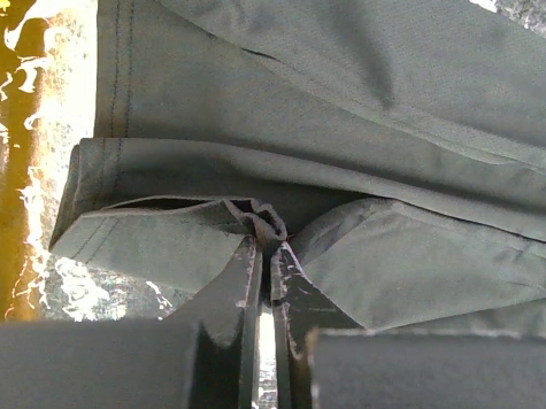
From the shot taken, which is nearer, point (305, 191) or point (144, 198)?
point (144, 198)

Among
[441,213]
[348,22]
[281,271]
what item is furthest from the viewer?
[441,213]

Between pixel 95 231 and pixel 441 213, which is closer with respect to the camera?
pixel 95 231

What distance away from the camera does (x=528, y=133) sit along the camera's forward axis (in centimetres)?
24.8

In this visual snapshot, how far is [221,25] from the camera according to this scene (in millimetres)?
203

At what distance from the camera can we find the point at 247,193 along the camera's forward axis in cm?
23.7

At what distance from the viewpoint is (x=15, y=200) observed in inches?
9.09

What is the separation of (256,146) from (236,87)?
0.032 metres

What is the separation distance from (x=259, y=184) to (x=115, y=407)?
20.8cm

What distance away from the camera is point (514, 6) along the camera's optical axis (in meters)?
0.213

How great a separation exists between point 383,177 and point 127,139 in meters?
0.136

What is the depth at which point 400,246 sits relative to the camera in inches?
10.70

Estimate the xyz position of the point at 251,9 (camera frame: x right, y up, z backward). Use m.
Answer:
(-0.010, 0.089, -0.202)

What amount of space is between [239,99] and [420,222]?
129 millimetres

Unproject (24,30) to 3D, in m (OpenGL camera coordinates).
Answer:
(-0.110, 0.077, -0.195)

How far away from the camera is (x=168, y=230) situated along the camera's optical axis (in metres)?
0.234

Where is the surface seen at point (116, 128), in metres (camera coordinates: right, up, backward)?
(-0.077, 0.038, -0.219)

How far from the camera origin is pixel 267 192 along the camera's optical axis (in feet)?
0.785

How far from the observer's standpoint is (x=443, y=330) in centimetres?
29.5

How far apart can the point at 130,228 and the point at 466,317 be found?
225mm

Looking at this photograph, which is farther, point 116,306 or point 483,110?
point 116,306

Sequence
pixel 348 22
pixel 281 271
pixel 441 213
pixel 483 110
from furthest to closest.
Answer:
pixel 441 213, pixel 483 110, pixel 348 22, pixel 281 271

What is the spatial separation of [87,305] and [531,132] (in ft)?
0.898
